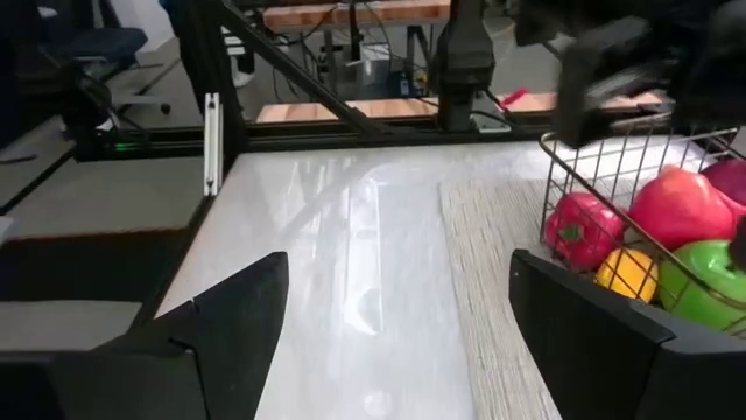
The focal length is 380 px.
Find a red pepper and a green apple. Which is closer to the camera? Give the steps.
Red pepper: pixel (584, 229), depth ≈ 37.4 cm
Green apple: pixel (703, 256), depth ≈ 31.3 cm
Compare the depths: 31.3 < 37.4
Closer to the camera: green apple
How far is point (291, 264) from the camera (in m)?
0.431
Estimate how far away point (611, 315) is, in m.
0.068
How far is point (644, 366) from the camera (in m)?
0.061
